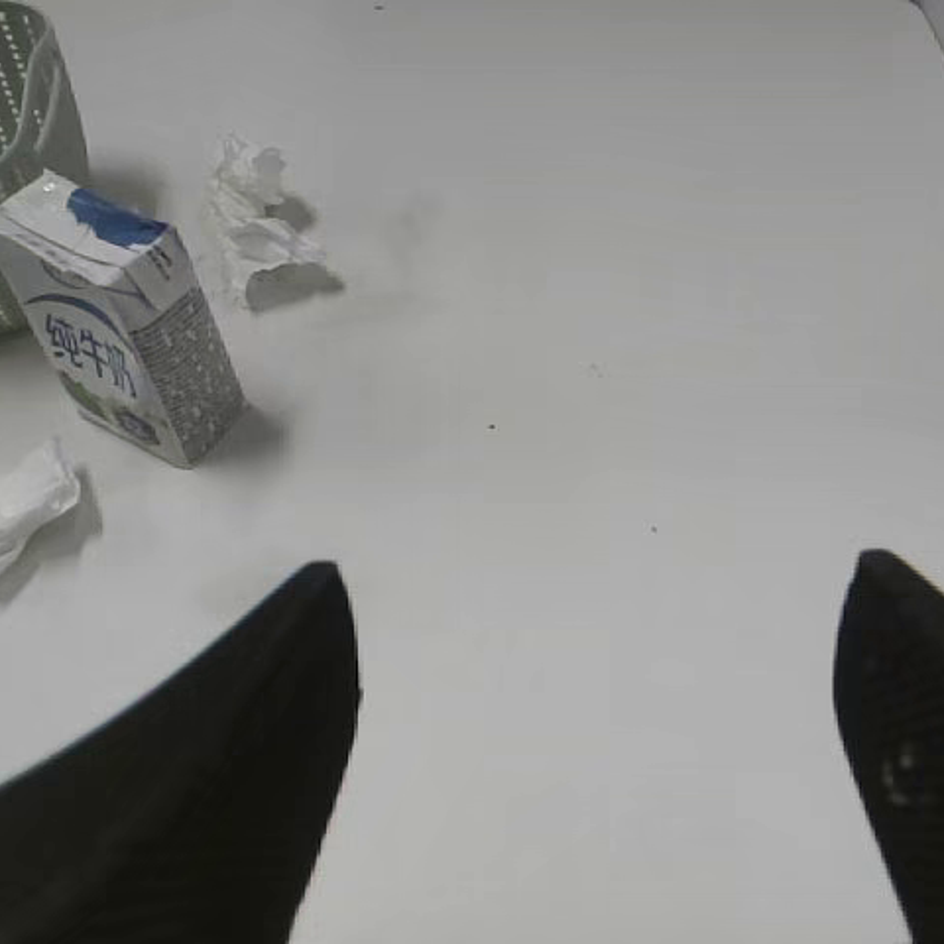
Input: How far ahead of the fingertips is the basket @ [30, 122], measured along the gripper's pointing direction?
Output: about 36cm
Input: left or right for the basket @ [30, 122]
Output: left
Input: Quick one: in the hand's frame, is the basket @ [30, 122] up or down from the tool line, and how far?
Output: 2cm up
